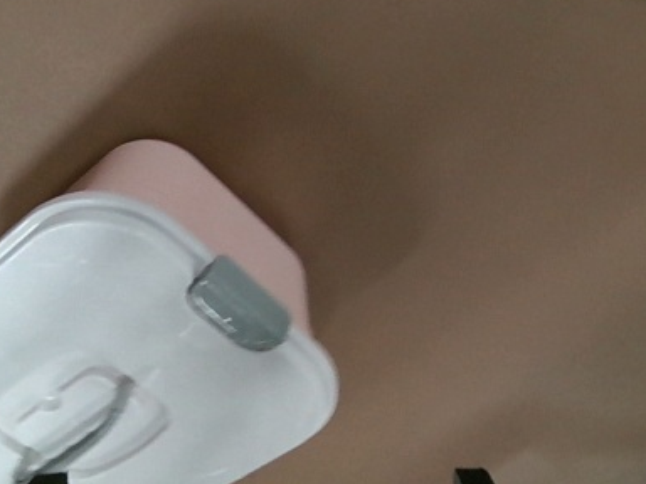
* **range the box at (x=100, y=378) to the point at (x=500, y=108):** 33 centimetres
* **camera depth of the box at (x=100, y=378):** 41 centimetres
* **Distance (the point at (x=375, y=222), the point at (x=562, y=347)):** 22 centimetres
* **distance between the point at (x=522, y=231) and the point at (x=332, y=143):** 17 centimetres
* **the point at (x=562, y=347) camera distance:** 60 centimetres
* **measured distance the point at (x=362, y=234) to the point at (x=480, y=135):** 12 centimetres
